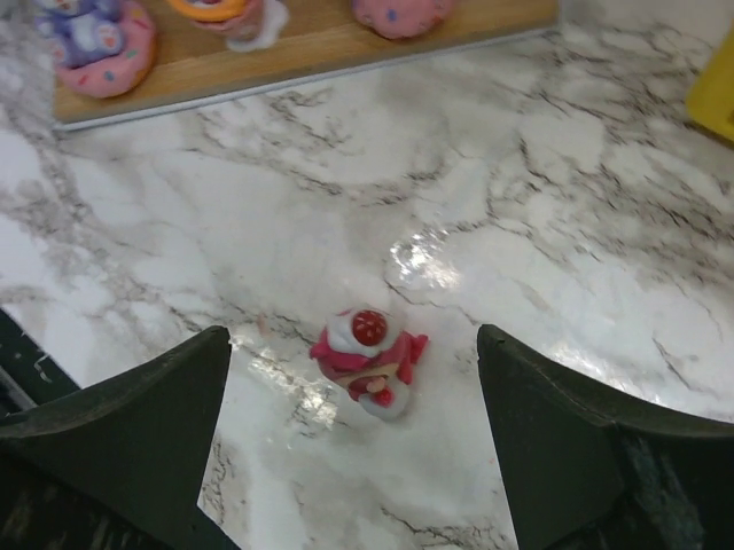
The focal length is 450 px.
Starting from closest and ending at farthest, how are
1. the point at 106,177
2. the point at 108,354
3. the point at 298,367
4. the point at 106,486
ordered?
the point at 106,486 < the point at 298,367 < the point at 108,354 < the point at 106,177

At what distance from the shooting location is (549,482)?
0.294ft

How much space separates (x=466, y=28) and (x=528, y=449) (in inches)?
8.20

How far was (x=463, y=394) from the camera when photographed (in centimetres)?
21.0

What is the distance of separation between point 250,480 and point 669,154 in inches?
10.08

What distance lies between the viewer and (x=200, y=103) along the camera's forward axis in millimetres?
262

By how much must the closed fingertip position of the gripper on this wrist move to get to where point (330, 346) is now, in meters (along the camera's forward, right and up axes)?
(0.018, -0.008, -0.006)

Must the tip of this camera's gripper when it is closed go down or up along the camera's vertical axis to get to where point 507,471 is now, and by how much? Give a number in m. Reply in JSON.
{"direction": "down", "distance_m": 0.031}

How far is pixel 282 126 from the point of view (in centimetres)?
25.2

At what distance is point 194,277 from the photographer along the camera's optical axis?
0.246m

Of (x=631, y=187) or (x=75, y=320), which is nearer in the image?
(x=631, y=187)

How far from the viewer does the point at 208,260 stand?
24.6cm

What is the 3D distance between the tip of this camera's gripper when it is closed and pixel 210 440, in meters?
0.053

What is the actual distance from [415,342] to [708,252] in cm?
13.8

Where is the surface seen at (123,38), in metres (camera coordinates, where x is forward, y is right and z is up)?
(0.238, -0.132, 0.128)

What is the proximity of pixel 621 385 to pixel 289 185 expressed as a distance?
0.621 feet

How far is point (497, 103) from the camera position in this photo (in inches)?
9.07

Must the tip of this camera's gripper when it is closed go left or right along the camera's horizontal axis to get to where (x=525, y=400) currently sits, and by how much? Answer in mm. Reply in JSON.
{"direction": "right", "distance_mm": 42}

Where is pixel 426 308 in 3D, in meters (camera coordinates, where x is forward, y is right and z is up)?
(0.220, 0.027, -0.015)

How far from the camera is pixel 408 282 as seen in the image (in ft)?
0.733

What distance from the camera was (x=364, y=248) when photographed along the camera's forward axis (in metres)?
0.231

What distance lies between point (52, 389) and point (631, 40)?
1.188 feet

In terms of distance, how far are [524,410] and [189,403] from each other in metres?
0.083

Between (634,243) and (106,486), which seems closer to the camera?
(106,486)

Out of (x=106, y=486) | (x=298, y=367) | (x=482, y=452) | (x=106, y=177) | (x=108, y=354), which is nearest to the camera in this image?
(x=106, y=486)

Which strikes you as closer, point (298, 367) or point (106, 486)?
point (106, 486)

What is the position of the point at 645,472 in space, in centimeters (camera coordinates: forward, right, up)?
(5.8, 3.6, -2.6)
